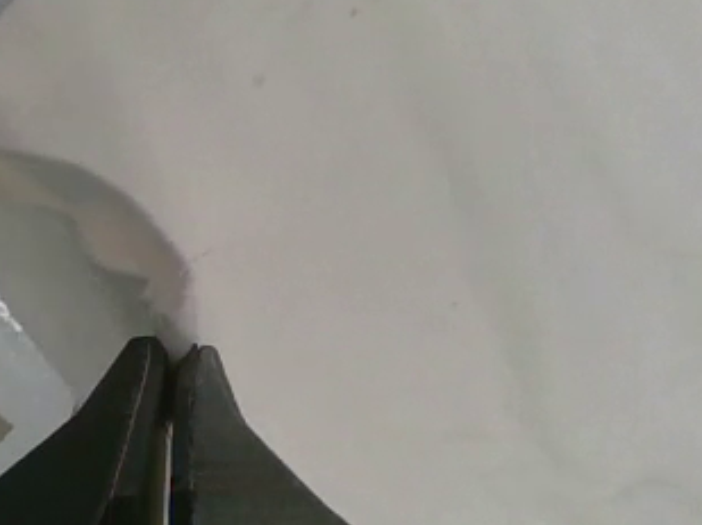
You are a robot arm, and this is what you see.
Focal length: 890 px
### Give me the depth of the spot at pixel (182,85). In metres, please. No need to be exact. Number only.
0.22

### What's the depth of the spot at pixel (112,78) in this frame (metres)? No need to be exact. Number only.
0.21

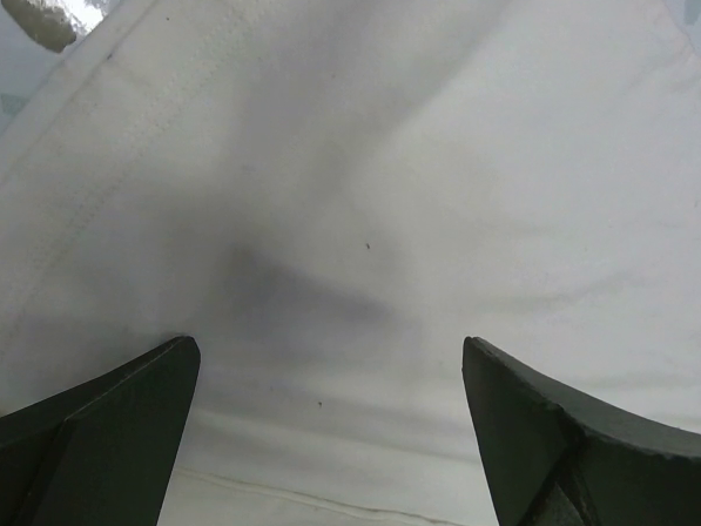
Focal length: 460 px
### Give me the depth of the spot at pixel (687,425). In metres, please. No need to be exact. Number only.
0.29

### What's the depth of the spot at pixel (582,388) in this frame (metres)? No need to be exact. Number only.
0.24

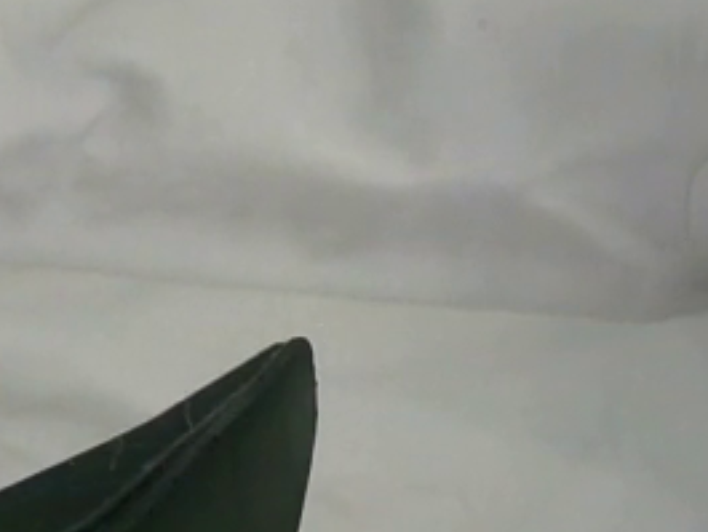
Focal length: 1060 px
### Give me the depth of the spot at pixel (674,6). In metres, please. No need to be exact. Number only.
0.18

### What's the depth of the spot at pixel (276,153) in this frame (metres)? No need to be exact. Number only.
0.25

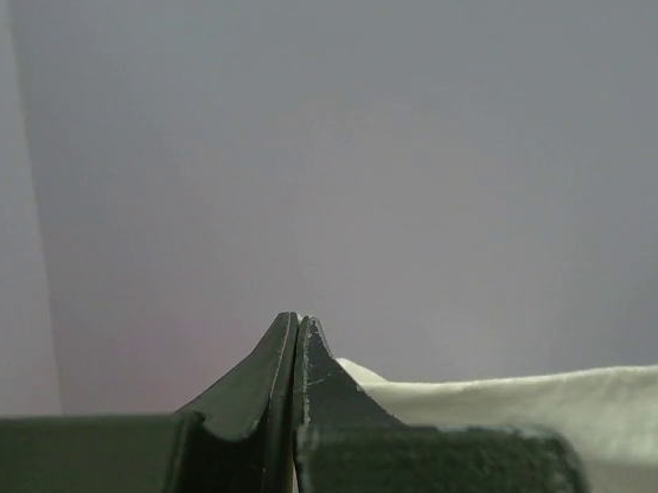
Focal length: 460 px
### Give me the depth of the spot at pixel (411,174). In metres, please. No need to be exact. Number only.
0.68

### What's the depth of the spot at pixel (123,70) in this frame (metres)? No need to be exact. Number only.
0.58

